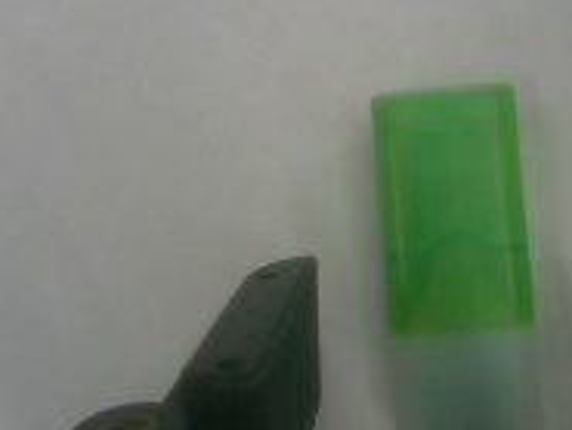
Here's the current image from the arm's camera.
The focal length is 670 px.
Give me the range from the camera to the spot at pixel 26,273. 137 millimeters
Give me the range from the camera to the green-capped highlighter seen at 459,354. 103 millimeters
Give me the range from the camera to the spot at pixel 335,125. 127 millimeters
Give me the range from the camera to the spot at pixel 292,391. 82 millimeters
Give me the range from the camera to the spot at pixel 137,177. 134 millimeters
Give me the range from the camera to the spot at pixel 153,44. 136 millimeters
